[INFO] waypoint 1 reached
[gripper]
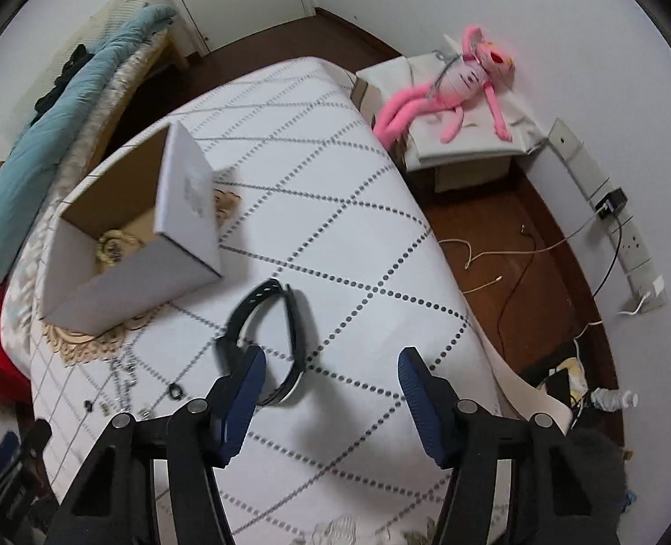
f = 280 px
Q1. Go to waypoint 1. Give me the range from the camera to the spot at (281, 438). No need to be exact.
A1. 15cm.

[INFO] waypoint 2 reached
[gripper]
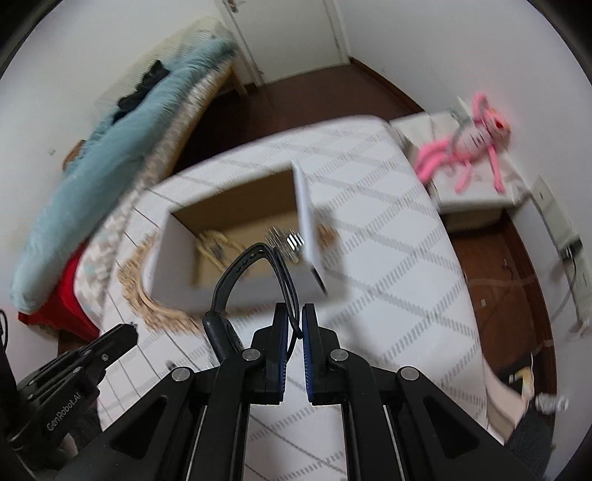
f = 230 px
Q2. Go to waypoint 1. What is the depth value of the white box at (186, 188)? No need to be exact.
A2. 17cm.

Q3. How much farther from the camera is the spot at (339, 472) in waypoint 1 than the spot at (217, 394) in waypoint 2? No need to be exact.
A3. 8cm.

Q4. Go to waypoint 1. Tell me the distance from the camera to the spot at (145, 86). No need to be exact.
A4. 147cm.

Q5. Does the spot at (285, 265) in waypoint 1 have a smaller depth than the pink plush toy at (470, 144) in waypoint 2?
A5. Yes.

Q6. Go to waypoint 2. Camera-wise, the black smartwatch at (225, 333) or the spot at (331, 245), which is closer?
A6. The black smartwatch at (225, 333).

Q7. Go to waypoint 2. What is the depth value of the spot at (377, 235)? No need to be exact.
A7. 24cm.

